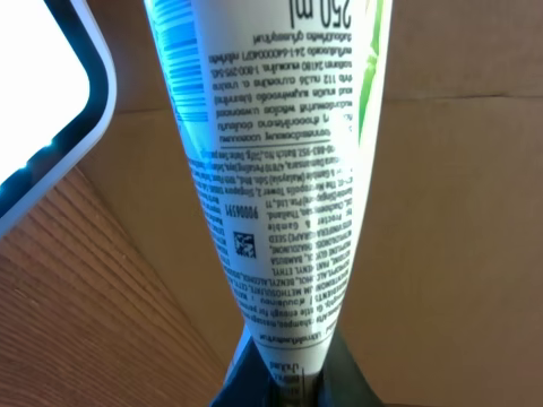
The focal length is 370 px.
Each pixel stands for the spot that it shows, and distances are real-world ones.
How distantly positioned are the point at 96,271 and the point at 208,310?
0.19m

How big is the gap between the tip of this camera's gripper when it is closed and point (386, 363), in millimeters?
478

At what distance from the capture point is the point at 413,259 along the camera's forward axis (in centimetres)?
31.0

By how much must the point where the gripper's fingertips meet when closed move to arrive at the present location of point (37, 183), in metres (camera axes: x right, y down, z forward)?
(-0.073, -0.040, 0.014)

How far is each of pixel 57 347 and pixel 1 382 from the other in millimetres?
34

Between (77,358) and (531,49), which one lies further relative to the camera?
(77,358)

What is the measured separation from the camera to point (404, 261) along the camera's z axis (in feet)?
1.03

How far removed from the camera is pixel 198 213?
29.1cm

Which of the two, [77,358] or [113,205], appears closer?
[77,358]

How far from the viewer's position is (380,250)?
1.002ft

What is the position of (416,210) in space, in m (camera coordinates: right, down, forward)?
(0.107, 0.005, 0.263)

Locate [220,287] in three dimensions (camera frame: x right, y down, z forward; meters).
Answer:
(-0.053, 0.087, 0.386)

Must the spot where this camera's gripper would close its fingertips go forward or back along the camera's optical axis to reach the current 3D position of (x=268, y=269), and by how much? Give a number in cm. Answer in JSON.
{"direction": "back", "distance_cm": 3.3}

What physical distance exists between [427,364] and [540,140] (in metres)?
0.39

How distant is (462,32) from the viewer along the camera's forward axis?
0.539ft

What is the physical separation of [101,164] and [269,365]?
0.751ft

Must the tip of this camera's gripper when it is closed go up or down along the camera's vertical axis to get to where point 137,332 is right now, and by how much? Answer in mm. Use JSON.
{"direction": "down", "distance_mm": 70}

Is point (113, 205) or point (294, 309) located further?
point (113, 205)

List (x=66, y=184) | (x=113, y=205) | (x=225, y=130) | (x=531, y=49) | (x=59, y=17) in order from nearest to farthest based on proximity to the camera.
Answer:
(x=225, y=130)
(x=59, y=17)
(x=531, y=49)
(x=66, y=184)
(x=113, y=205)

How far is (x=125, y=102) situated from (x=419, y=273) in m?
0.27

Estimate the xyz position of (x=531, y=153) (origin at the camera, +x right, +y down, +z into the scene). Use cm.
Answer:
(15.7, -3.1, 21.0)

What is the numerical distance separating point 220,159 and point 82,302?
0.22 meters

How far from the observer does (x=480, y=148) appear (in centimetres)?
21.3

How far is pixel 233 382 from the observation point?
62 mm

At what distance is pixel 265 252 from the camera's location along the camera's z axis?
0.201 ft

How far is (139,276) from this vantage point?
0.31 m

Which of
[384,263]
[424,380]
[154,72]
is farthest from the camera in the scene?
[424,380]
